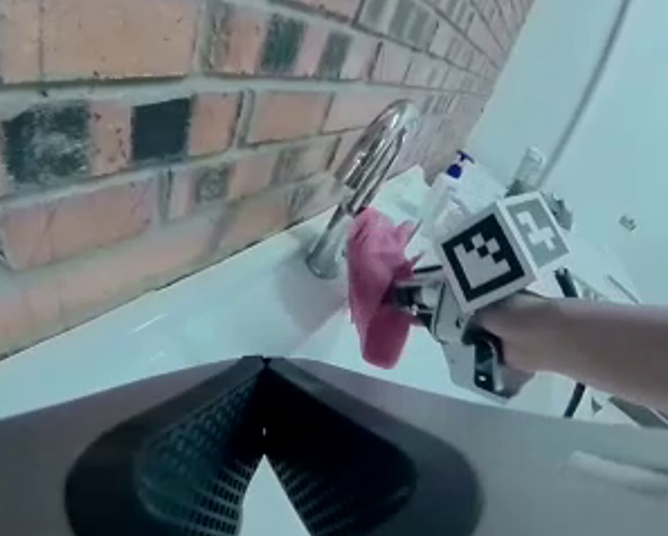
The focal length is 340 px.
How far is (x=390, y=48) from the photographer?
35.6 centimetres

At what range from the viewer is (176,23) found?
0.138 metres

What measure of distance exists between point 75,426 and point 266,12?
240 mm

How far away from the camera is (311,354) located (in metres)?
0.392

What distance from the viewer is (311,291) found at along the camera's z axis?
1.429 feet

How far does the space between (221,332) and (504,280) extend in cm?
25.4

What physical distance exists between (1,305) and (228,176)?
197 mm

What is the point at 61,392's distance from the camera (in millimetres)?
206

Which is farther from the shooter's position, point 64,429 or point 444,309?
point 444,309

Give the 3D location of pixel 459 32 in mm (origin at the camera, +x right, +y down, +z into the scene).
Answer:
(252, -416, 533)

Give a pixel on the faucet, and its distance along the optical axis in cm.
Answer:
(369, 158), 25.5 cm

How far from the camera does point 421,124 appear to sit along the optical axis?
2.228 feet

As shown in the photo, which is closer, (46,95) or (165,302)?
(46,95)

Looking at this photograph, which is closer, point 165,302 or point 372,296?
point 165,302

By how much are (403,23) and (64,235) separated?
412mm

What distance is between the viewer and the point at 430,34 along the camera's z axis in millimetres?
429

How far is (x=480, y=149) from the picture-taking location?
58.34 inches

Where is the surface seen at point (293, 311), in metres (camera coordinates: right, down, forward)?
(-0.046, 0.052, 0.402)
